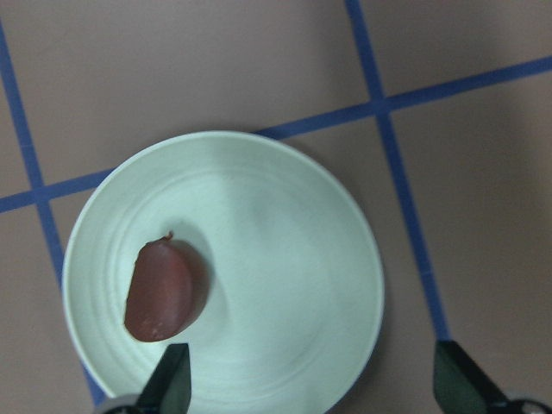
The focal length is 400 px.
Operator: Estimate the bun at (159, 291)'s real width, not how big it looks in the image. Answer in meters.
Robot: Around 0.047 m
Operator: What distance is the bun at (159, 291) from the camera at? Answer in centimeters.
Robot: Around 23.2 cm
